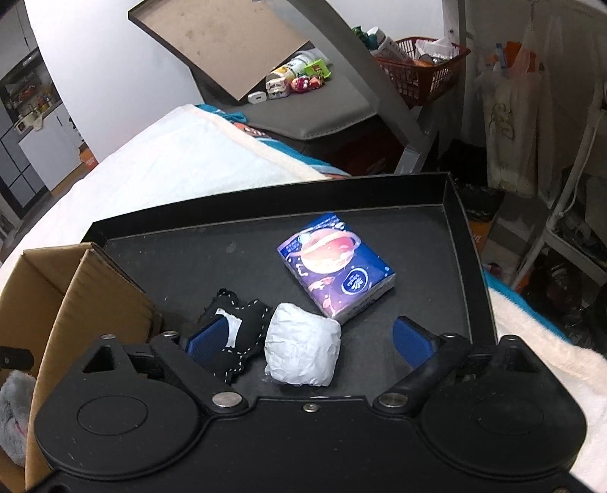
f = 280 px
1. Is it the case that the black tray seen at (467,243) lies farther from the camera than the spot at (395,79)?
Nope
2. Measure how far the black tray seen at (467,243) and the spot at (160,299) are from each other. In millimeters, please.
247
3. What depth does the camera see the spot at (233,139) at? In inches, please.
14.7
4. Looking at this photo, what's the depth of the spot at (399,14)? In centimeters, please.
47.1
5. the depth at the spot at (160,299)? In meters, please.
0.222
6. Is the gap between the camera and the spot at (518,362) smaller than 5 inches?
Yep
